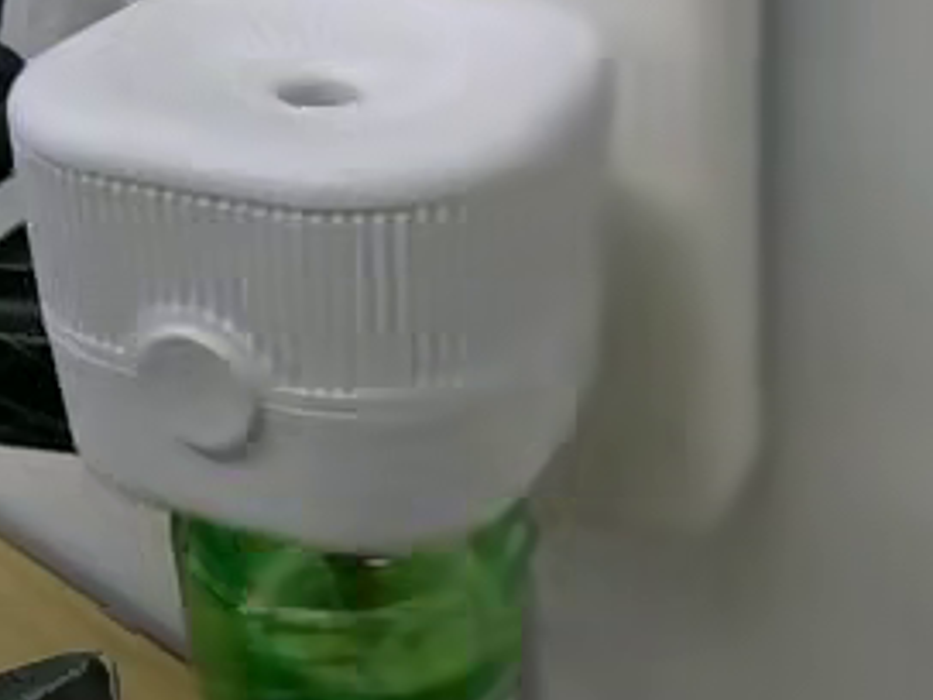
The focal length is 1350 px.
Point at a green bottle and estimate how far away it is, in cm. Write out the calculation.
Pixel: (348, 663)
Edge pixels: (190, 647), (522, 637)
Apparent span = √((522 - 190)² + (647 - 637)²) = 332 px
Real span ≈ 4.3 cm
Distance = focal length · real span / apparent span = 1350 · 4.3 / 332 = 17.5 cm
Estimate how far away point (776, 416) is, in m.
0.224
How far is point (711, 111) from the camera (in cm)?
19.2
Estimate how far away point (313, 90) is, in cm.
14.0
